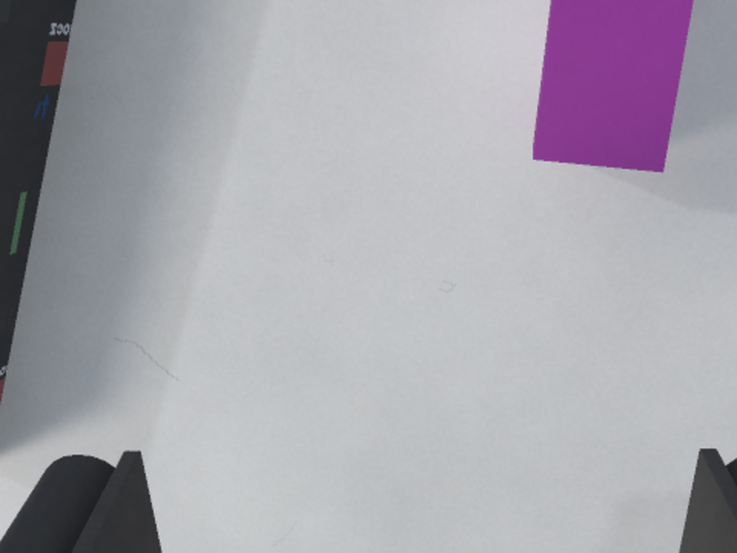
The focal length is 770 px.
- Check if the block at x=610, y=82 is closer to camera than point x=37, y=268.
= Yes
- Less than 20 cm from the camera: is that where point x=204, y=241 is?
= Yes
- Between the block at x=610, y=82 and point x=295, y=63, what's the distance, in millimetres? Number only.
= 54
